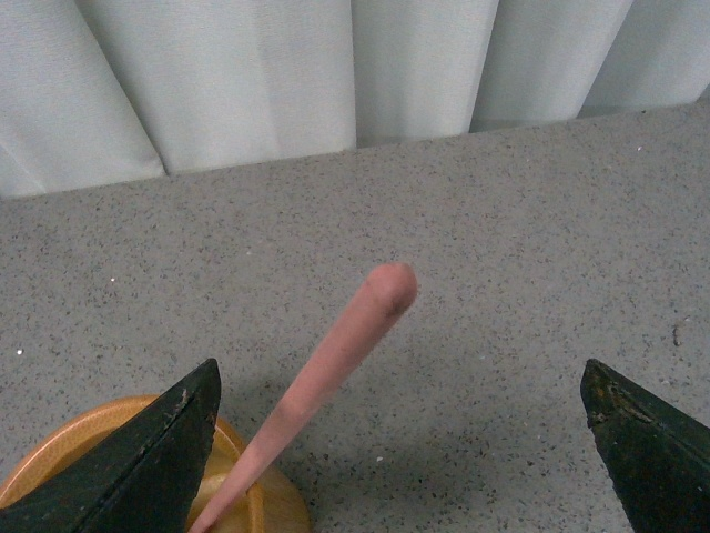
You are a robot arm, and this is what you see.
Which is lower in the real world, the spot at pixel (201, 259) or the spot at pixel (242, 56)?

The spot at pixel (201, 259) is lower.

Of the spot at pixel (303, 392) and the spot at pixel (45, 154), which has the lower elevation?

The spot at pixel (45, 154) is lower.

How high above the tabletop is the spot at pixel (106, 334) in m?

Its height is 0.000 meters.

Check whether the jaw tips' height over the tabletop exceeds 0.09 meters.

Yes

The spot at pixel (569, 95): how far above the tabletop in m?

Its height is 0.017 meters.

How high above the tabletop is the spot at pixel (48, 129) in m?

It's 0.060 meters up.

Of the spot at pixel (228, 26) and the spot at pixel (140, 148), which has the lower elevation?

The spot at pixel (140, 148) is lower.

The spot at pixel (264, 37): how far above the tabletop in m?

Its height is 0.105 meters.

